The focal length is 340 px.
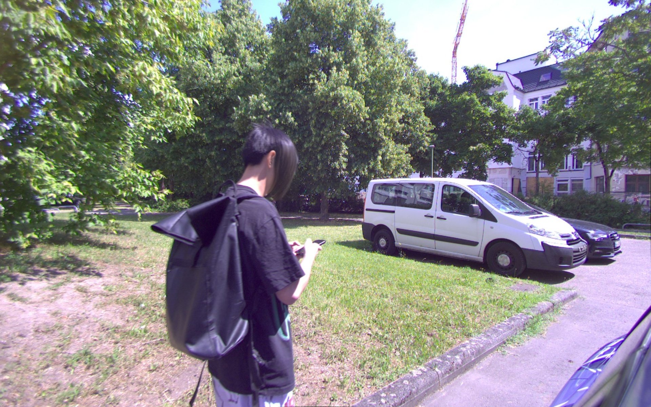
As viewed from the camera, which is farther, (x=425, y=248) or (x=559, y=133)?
(x=559, y=133)

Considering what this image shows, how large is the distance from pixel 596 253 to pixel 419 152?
20344mm

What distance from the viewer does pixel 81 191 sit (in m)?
4.64

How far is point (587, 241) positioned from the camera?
620 centimetres

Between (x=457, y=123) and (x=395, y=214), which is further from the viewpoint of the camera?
(x=457, y=123)

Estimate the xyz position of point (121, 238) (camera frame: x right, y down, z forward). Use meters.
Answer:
(-3.36, 0.63, 5.67)

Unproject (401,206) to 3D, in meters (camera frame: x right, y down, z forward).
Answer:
(1.97, 0.15, 8.21)

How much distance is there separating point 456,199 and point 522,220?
1719 millimetres

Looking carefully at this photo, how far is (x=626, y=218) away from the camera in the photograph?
17.2 meters

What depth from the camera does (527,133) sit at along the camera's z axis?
20249 millimetres

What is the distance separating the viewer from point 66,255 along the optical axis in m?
3.99

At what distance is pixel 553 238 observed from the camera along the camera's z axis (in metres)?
5.86

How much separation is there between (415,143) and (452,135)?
3112 millimetres

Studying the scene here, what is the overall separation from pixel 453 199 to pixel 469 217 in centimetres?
89

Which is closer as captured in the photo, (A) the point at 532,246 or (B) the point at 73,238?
(B) the point at 73,238

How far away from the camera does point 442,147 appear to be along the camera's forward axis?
2313 cm

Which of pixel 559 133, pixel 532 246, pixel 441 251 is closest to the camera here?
pixel 532 246

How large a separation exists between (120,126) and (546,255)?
7.27 metres

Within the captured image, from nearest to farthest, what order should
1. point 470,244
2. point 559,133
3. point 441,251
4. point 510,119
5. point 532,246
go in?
1. point 532,246
2. point 470,244
3. point 441,251
4. point 559,133
5. point 510,119

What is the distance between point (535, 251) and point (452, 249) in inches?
62.6

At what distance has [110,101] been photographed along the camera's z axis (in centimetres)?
570

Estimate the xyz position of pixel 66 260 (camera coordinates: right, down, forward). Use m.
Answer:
(-2.84, 0.66, 3.75)

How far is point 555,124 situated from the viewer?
20164 millimetres
